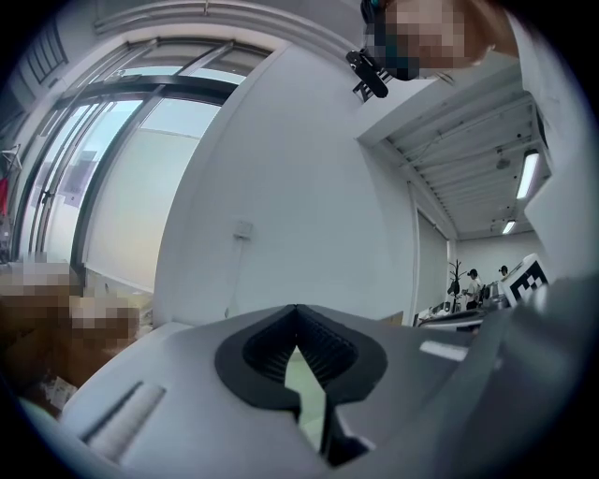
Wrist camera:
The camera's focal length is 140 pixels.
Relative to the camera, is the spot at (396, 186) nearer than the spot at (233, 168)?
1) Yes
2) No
2
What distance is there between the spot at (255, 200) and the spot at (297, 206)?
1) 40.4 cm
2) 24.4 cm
2
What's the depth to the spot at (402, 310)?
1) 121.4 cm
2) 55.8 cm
1
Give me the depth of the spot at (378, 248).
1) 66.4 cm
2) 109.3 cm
2
